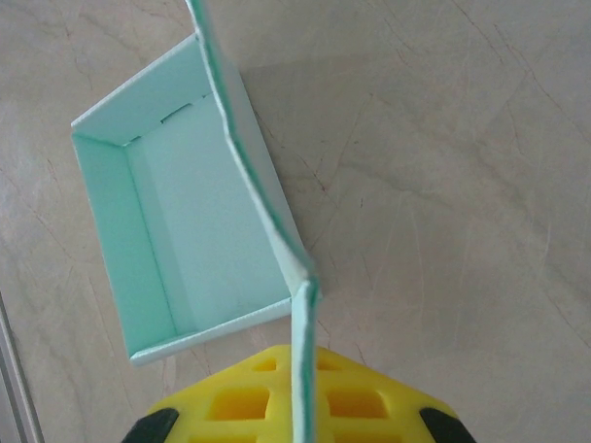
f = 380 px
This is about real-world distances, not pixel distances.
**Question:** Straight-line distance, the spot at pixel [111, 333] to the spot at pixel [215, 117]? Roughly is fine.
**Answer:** ~0.17 metres

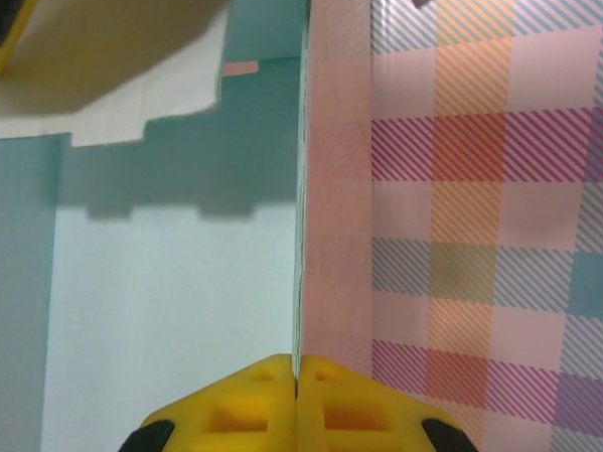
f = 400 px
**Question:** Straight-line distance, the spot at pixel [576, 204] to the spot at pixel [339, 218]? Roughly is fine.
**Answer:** ~0.30 metres

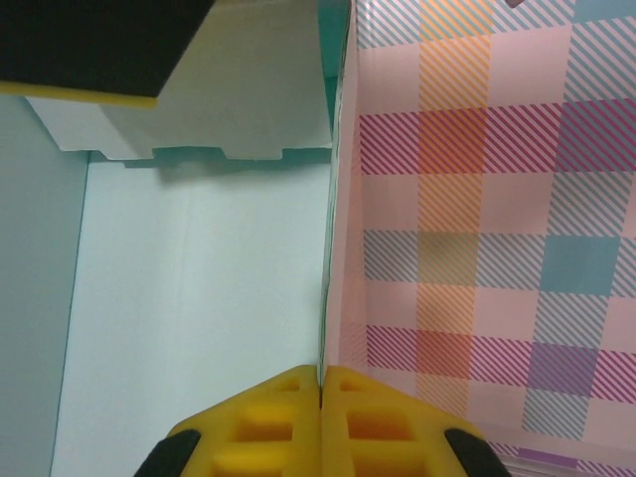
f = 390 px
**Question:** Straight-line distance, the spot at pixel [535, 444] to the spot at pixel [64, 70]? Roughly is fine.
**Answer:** ~0.83 metres

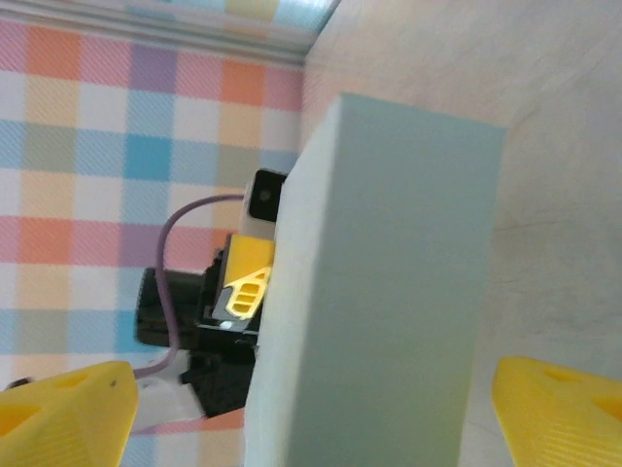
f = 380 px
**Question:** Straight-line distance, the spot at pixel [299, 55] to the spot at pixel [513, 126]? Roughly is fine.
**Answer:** ~0.67 metres

